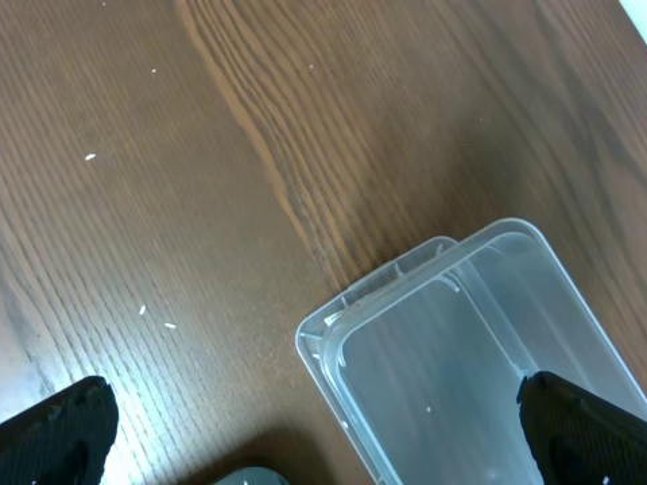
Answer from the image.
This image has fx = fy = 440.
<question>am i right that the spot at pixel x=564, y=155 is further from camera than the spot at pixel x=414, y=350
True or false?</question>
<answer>True.</answer>
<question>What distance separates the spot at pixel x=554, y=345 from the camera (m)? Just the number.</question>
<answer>0.329</answer>
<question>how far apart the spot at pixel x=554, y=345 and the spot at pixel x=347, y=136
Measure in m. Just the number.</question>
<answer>0.221</answer>
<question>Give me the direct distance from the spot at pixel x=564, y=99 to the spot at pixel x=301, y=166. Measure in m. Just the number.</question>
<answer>0.234</answer>
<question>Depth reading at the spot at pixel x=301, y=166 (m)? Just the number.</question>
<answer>0.325</answer>
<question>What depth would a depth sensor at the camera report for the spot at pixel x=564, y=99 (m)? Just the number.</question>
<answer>0.372</answer>
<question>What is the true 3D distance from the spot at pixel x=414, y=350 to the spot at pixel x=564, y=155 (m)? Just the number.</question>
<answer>0.206</answer>
